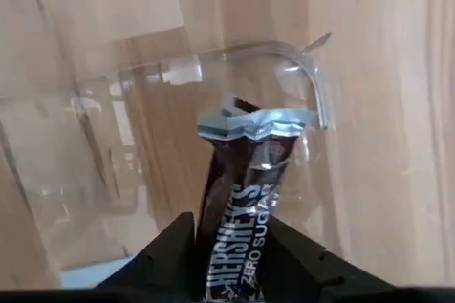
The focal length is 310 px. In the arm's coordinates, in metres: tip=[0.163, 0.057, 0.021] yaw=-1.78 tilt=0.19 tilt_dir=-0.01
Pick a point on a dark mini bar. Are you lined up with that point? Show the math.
Dark mini bar: pixel (236, 238)
Where the gripper would land: (229, 224)
Gap right in the picture ≈ 0.001 m
Gap up in the picture ≈ 0.006 m, ignoring height (the point only appears below the landing spot because of the viewpoint)
Picture right, in the arm's axes = (cos(yaw), sin(yaw)) = (cos(-1.78), sin(-1.78)) = (-0.208, -0.978)
Picture up, in the arm's axes = (-sin(yaw), cos(yaw)) = (0.978, -0.208)
Move = gap right × picture right + gap up × picture up = 0.001 × (-0.208, -0.978) + 0.006 × (0.978, -0.208) = (0.006, -0.002) m
New position = tip + move = (0.163, 0.057) + (0.006, -0.002) = (0.169, 0.055) m
Distance to move = √(0.006² + (-0.002)²) = 0.006 m
Lined up (within 0.02 m)? 0.006 < 0.02, so yes
